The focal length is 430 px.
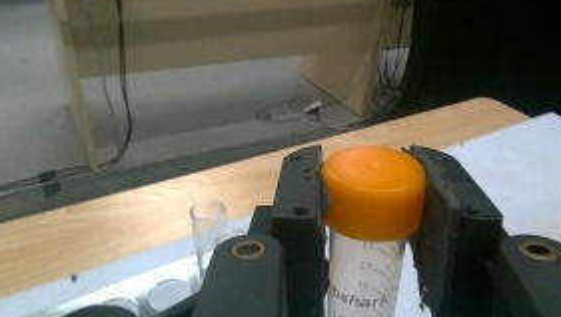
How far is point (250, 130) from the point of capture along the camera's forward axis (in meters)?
1.875

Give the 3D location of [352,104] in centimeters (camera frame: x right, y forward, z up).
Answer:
(34.3, 203.9, 25.4)

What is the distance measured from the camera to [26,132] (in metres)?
1.779

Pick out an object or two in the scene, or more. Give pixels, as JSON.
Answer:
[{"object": "tube", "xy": [368, 268]}]

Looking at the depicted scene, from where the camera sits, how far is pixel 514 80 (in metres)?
1.267

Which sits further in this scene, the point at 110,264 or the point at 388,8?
the point at 388,8

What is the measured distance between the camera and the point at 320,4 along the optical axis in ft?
5.463

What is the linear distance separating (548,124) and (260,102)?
165.2 centimetres

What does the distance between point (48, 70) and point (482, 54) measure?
6.668ft

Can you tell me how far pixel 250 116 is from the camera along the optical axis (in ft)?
6.527

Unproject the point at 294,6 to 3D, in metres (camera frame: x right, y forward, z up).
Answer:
(0.056, 1.624, 0.559)

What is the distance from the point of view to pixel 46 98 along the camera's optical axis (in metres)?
2.039

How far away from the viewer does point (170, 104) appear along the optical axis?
2047 mm

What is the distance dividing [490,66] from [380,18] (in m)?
0.576

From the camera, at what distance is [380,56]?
1867 mm

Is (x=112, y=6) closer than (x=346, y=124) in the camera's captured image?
Yes

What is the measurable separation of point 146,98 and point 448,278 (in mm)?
2131

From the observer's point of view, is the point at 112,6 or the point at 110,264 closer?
the point at 110,264
